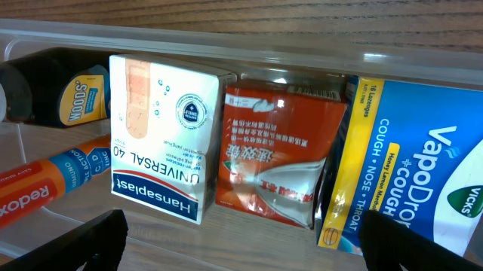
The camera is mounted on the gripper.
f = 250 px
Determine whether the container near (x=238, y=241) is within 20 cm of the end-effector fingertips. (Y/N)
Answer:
Y
